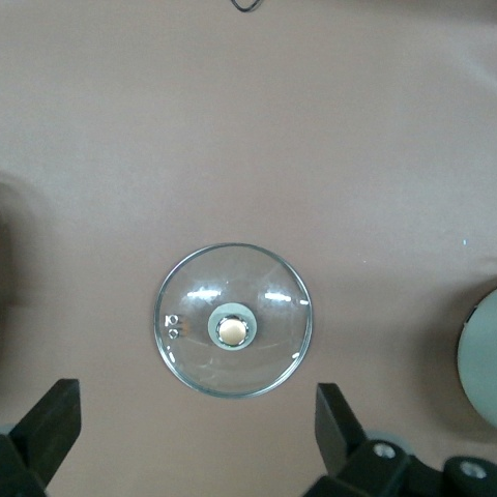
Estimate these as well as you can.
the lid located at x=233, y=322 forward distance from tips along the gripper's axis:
39.1 cm
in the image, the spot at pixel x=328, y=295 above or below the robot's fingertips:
Above
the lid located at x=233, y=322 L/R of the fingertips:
Right
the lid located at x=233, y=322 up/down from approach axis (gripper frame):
Down: 6.9 cm
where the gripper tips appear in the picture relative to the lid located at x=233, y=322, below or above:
Below
